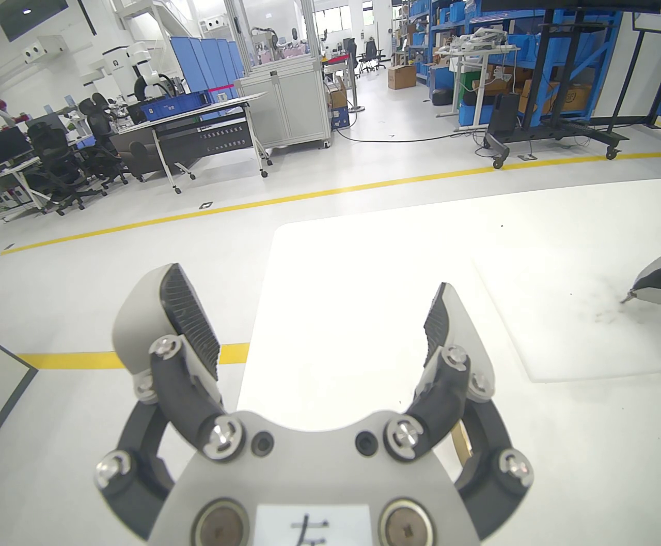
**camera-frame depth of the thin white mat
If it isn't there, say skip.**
0.9 feet, roughly.

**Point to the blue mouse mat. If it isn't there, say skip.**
skip

